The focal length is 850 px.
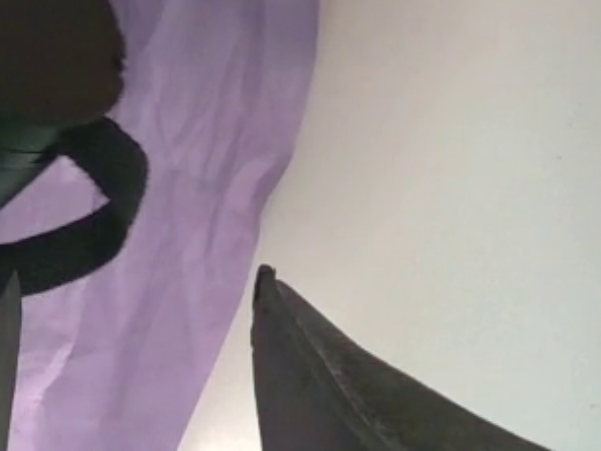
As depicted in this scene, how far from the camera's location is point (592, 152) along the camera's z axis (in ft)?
1.104

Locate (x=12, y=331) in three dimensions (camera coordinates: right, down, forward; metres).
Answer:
(-0.047, 0.017, 0.134)

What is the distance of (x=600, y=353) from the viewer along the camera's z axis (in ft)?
1.116

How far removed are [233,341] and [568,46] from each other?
17.0 centimetres

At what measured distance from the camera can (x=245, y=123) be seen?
30.3 cm

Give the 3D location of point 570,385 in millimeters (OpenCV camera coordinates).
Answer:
(98, 59, 342)

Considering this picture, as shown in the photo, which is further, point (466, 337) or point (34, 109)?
point (466, 337)

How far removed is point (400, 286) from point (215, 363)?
0.078 metres

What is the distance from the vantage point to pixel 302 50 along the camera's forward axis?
0.889 feet

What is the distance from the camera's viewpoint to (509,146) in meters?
0.339

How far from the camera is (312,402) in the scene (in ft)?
0.328

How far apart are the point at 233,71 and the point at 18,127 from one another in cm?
18.9

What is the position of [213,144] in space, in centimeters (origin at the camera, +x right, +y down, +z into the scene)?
(-3.3, -3.0, 31.5)

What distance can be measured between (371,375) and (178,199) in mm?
237

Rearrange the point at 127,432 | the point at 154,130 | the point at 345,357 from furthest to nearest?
the point at 127,432 → the point at 154,130 → the point at 345,357

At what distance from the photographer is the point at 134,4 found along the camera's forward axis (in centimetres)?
32.6

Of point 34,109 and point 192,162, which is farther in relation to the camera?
point 192,162

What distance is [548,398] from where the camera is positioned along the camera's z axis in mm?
343

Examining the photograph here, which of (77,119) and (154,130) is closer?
(77,119)

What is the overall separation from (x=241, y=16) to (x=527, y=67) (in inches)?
4.45

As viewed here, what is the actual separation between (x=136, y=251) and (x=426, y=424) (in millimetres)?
272

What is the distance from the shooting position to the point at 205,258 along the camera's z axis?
32.8 cm

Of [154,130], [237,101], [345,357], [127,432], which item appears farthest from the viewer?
[127,432]
